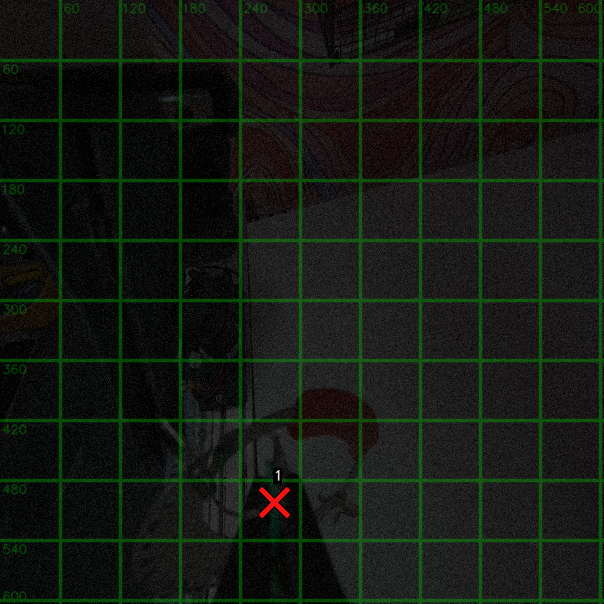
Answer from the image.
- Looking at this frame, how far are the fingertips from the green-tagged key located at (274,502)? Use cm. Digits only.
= 1.6
